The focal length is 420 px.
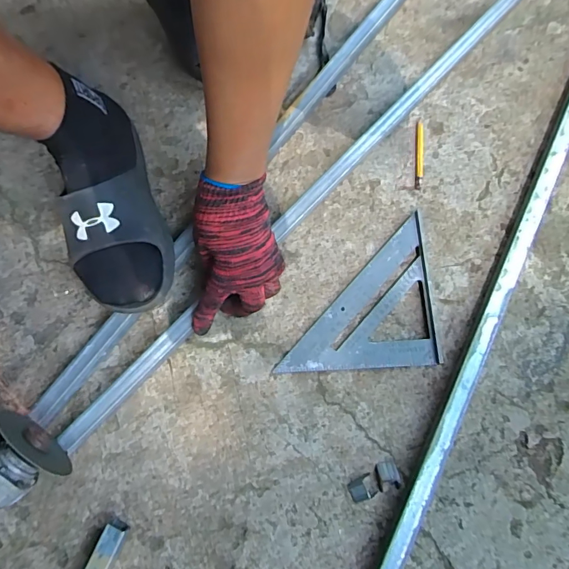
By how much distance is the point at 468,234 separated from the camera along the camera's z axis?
50.5 cm

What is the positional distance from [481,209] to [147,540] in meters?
0.518

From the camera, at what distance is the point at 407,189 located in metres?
0.523

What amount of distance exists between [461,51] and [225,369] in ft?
1.631

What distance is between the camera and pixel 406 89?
1.842 ft

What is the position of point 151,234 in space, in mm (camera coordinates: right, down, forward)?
(-142, -54, 455)

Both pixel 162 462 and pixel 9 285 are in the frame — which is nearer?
pixel 162 462

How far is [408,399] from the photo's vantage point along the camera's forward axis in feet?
1.491

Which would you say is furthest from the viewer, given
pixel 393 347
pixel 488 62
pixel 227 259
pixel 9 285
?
pixel 488 62

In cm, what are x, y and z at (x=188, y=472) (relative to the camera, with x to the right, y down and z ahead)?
(-10.0, 19.6, 44.3)

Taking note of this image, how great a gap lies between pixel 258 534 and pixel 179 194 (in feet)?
1.288

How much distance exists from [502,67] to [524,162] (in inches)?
5.55

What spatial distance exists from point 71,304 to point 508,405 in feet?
1.640

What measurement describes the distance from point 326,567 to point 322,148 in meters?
0.468

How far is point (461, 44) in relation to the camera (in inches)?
21.38

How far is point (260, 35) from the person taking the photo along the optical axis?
27.3cm

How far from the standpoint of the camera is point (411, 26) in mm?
586

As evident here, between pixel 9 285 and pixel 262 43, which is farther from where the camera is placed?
pixel 9 285

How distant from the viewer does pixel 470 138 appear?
542 mm

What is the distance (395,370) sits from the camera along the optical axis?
46.3cm

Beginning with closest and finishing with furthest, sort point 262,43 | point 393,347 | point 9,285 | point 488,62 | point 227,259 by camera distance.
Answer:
point 262,43 → point 227,259 → point 393,347 → point 9,285 → point 488,62

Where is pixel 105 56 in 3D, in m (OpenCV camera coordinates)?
(-0.250, -0.317, 0.592)

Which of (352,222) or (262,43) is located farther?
(352,222)
